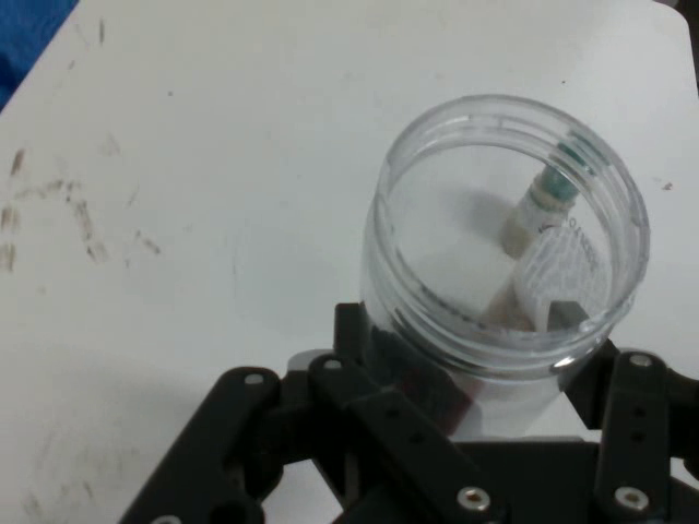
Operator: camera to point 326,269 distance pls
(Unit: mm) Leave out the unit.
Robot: 493
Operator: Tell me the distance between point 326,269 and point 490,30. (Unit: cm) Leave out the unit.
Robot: 34.4
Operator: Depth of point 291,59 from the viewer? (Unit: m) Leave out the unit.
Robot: 0.607
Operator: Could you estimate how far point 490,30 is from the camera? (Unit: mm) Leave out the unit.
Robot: 677
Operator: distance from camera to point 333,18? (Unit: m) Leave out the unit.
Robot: 0.648
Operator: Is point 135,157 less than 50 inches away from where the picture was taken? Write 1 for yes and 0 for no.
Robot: 1
